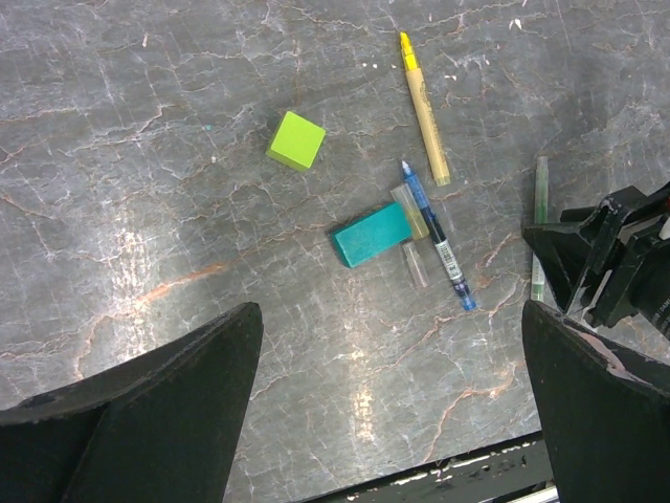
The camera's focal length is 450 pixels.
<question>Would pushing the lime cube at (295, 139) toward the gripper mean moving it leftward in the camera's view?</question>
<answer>no</answer>
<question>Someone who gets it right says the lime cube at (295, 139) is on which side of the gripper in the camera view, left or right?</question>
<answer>left</answer>
